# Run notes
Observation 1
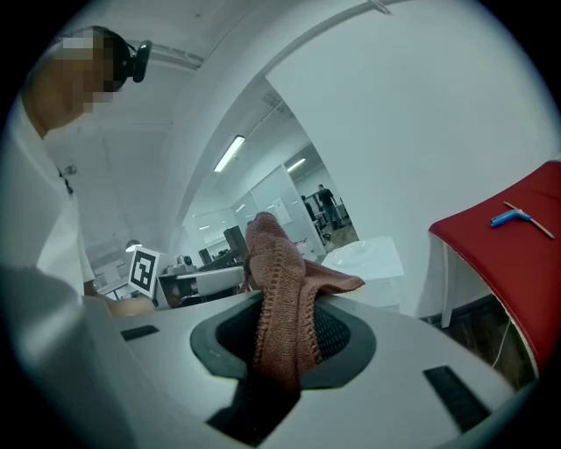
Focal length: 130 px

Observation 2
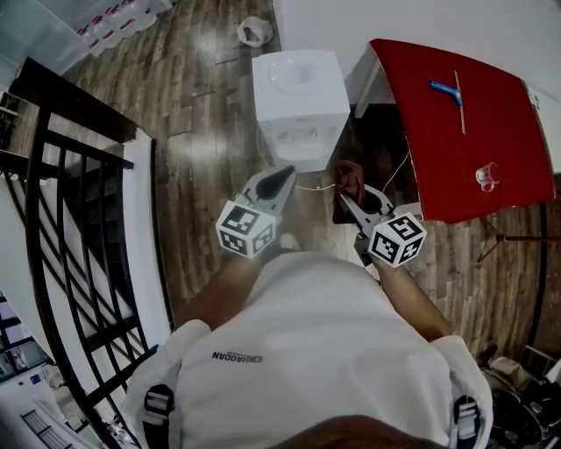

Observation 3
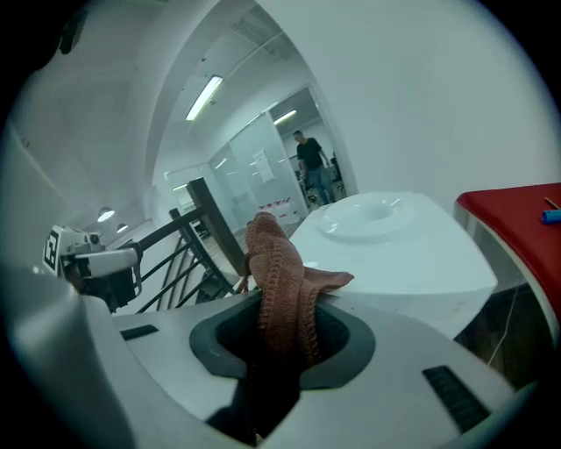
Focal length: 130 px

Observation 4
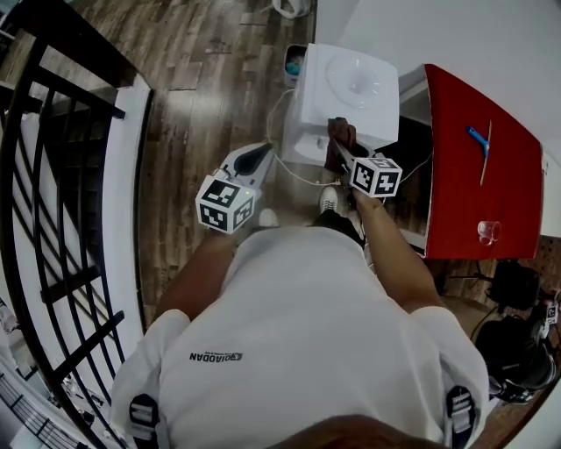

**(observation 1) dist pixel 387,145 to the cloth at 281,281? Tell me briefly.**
Estimated: 77.9 cm.

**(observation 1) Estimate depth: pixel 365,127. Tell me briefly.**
Looks like 51.3 cm.

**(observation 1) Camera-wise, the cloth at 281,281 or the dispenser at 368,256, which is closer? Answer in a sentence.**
The cloth is nearer.

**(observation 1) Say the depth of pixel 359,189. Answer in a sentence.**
I'd say 62.8 cm.

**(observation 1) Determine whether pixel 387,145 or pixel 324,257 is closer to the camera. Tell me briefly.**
Pixel 387,145.

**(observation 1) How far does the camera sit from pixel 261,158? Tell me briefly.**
Somewhere near 317.5 cm.

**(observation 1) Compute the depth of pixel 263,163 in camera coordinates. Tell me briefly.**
Somewhere near 319.5 cm.

